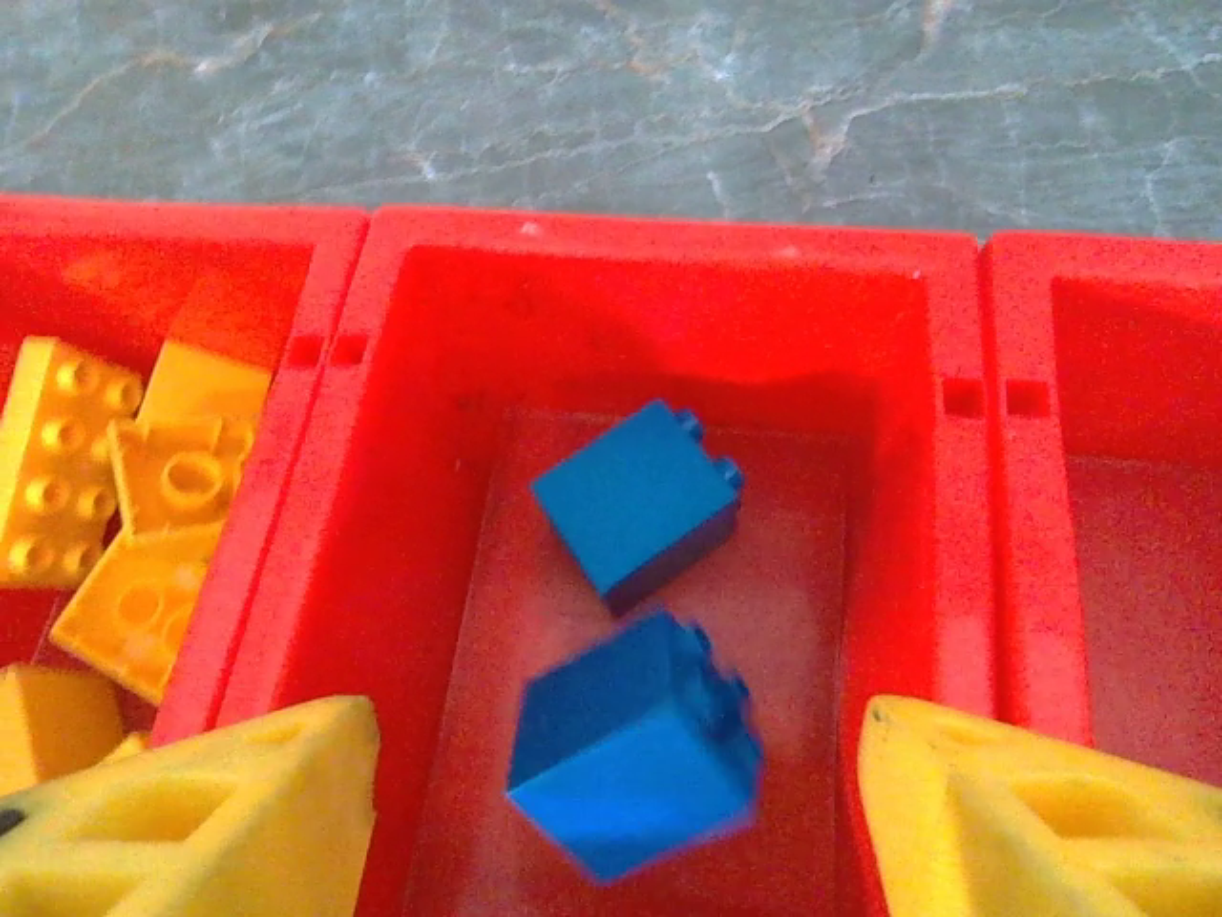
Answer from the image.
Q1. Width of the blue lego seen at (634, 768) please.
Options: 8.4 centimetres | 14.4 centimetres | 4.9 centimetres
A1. 4.9 centimetres

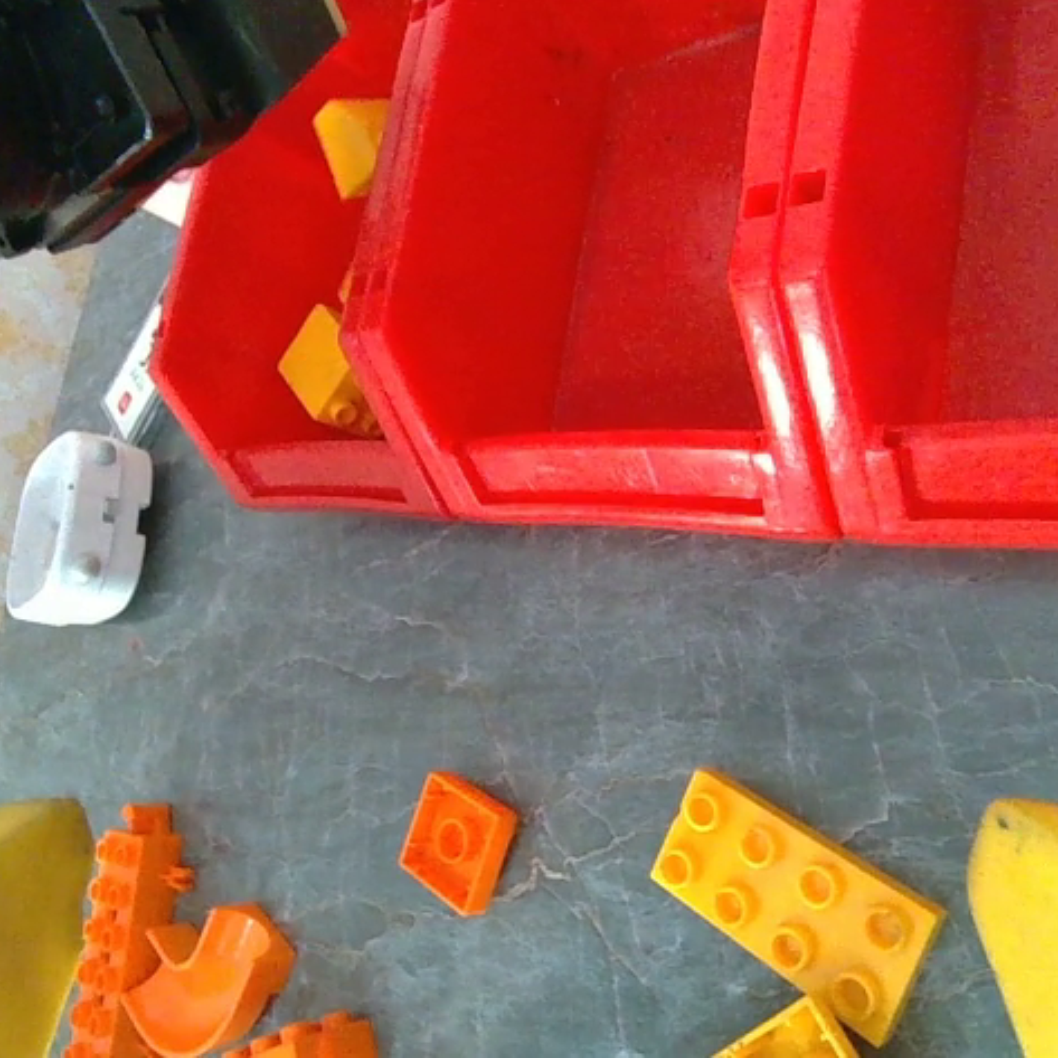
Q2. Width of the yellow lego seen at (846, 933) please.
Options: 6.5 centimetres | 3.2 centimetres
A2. 3.2 centimetres

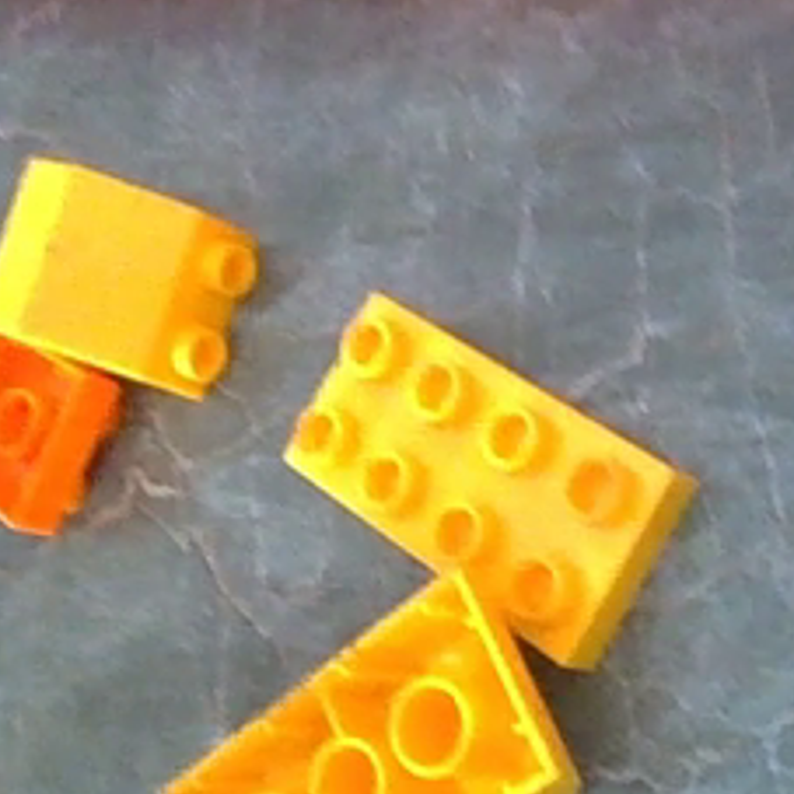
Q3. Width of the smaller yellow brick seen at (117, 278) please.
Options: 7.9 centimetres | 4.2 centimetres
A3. 4.2 centimetres

